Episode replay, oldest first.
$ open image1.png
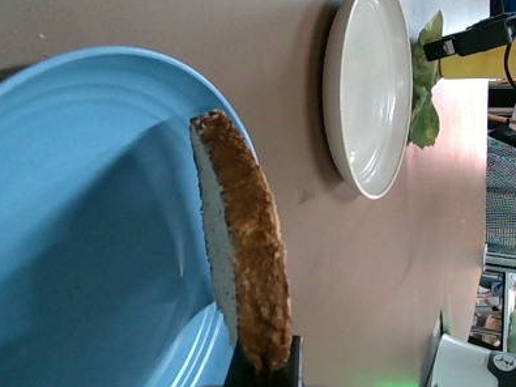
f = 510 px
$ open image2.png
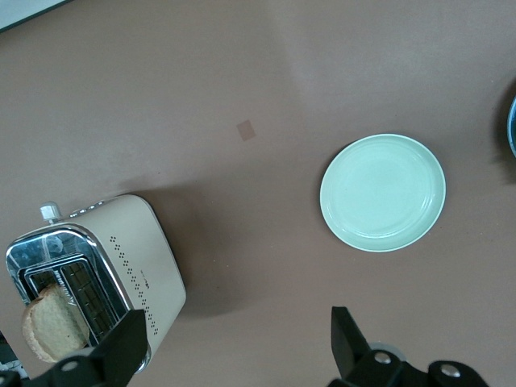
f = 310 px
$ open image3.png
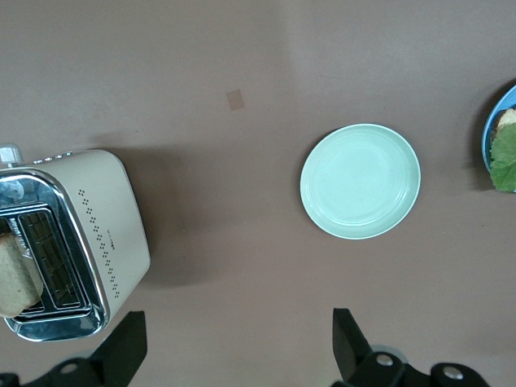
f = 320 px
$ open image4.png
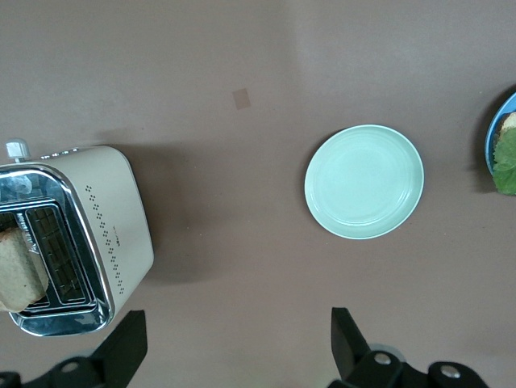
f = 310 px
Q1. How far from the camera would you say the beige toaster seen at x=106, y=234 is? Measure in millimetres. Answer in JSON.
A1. {"estimate_mm": 432}

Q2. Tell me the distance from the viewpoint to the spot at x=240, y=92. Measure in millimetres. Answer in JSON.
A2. {"estimate_mm": 509}

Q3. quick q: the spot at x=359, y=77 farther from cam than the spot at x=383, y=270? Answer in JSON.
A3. {"estimate": false}

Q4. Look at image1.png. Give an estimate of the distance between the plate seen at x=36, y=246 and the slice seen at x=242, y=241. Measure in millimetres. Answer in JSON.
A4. {"estimate_mm": 98}

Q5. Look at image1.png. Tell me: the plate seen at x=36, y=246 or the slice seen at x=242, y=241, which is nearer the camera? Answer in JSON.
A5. {"estimate": "slice"}

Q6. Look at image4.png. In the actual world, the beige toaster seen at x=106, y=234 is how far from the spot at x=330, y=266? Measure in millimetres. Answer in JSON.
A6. {"estimate_mm": 392}

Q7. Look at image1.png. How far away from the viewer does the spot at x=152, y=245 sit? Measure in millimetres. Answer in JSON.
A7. {"estimate_mm": 245}

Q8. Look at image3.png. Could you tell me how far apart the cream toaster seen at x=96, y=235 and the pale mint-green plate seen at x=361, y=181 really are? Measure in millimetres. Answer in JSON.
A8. {"estimate_mm": 418}

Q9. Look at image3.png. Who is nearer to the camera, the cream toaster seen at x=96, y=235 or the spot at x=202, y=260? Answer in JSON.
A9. {"estimate": "cream toaster seen at x=96, y=235"}

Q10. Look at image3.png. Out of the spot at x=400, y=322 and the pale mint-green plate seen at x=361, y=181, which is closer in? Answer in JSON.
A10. {"estimate": "pale mint-green plate seen at x=361, y=181"}

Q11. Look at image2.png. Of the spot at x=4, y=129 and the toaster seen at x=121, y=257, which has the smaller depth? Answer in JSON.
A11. {"estimate": "toaster seen at x=121, y=257"}

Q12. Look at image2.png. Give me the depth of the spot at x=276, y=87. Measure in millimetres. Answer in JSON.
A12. {"estimate_mm": 504}

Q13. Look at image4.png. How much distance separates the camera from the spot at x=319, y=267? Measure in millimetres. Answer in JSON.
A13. {"estimate_mm": 597}

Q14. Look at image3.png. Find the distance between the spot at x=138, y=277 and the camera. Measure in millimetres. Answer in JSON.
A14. {"estimate_mm": 539}

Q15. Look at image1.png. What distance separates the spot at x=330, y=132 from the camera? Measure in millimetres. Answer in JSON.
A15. {"estimate_mm": 405}

